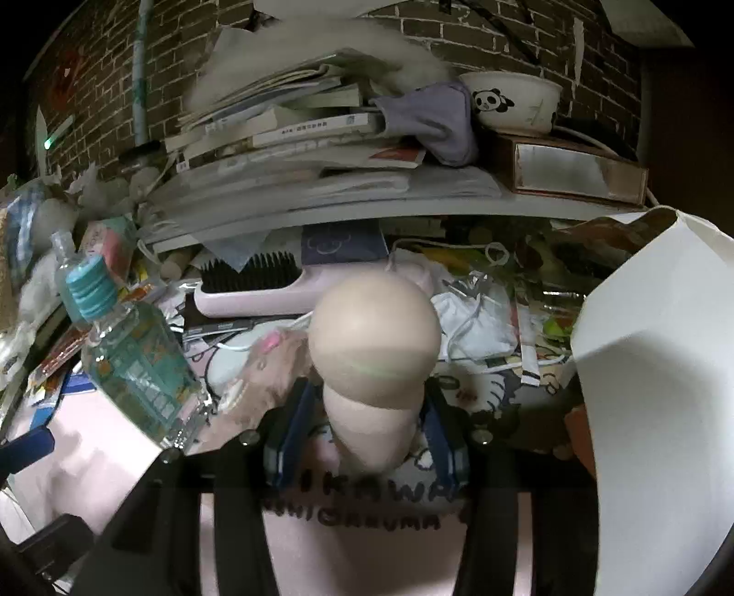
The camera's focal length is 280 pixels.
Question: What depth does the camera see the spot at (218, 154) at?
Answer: That's 24.9 centimetres.

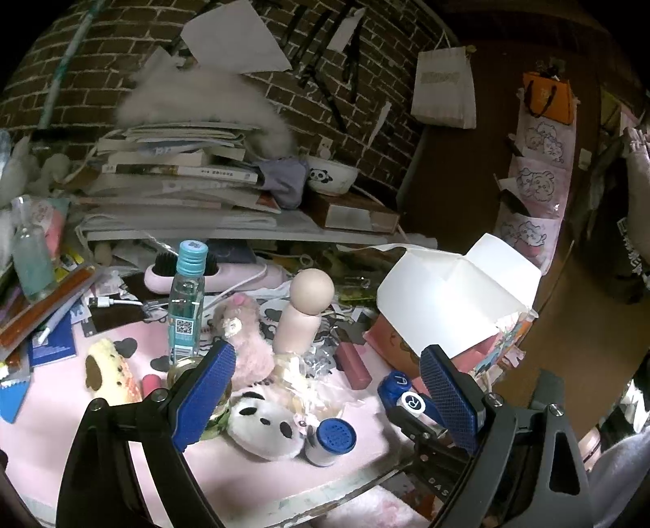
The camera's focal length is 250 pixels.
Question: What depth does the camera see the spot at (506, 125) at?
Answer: That's 49.0 centimetres.

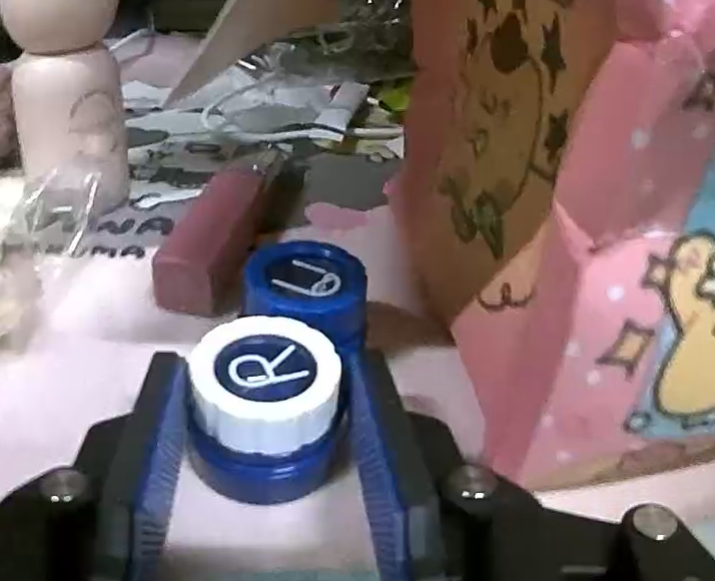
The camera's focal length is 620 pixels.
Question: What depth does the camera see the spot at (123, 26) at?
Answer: That's 32.3 centimetres.

